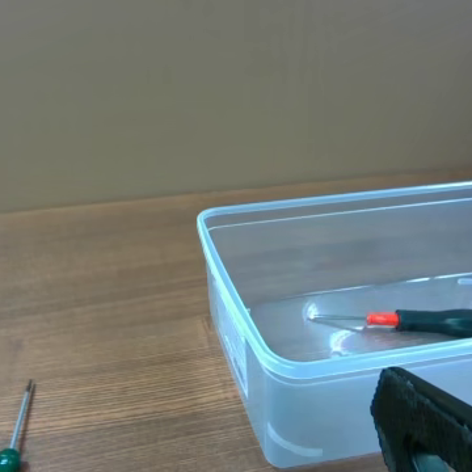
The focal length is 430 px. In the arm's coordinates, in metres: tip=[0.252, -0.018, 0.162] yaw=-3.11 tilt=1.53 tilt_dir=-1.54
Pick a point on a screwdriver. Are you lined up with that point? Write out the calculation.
Screwdriver: at (462, 323)
Where the gripper would land if it went straight down: below the image
Offset right in the image ≈ 0.223 m
Offset up in the image ≈ 0.196 m
Image right, in the arm's axes = (cos(yaw), sin(yaw)) = (cos(-3.11), sin(-3.11)) = (-1.000, -0.032)
Image up, in the arm's axes = (-sin(yaw), cos(yaw)) = (0.032, -1.000)
Move = offset right × image right + offset up × image up = 0.223 × (-1.000, -0.032) + 0.196 × (0.032, -1.000) = (-0.217, -0.203) m
Goal = tip + move = (0.252, -0.018) + (-0.217, -0.203) = (0.035, -0.221) m
Length of the move = √((-0.217)² + (-0.203)²) = 0.297 m
Lined up (within 0.02 m)? 0.297 ≥ 0.02, so no
